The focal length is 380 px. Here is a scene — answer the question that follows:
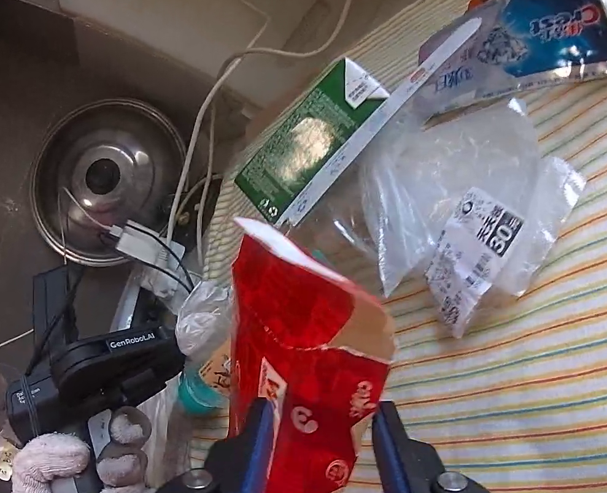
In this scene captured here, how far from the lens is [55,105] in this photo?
21.78 inches

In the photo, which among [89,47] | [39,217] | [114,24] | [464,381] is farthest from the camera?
[39,217]

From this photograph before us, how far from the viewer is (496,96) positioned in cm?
17.8

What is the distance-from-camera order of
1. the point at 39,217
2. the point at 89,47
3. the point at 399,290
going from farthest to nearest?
the point at 39,217
the point at 89,47
the point at 399,290

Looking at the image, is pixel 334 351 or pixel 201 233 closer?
pixel 334 351

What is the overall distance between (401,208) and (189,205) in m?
0.491

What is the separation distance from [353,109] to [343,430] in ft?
0.530

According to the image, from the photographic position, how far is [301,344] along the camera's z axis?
0.384 feet

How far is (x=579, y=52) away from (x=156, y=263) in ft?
1.480

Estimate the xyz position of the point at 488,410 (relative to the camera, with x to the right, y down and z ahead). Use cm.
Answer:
(6.9, 5.8, 11.8)

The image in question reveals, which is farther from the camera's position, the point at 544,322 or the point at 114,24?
the point at 114,24

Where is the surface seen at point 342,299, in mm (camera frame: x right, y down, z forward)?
(12, 16, 113)

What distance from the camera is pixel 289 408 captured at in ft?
0.389

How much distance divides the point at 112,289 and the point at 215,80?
1.441 feet

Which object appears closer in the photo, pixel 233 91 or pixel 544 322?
pixel 544 322

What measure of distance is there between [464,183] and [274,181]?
11.4 centimetres

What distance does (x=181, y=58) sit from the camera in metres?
0.426

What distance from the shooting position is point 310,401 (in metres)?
0.117

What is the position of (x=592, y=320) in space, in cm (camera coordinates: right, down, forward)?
(9.8, 2.1, 9.9)

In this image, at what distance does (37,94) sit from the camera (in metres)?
0.530

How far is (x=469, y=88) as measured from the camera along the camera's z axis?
189mm

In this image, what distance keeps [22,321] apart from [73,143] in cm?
34.8

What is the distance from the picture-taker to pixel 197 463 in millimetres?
266
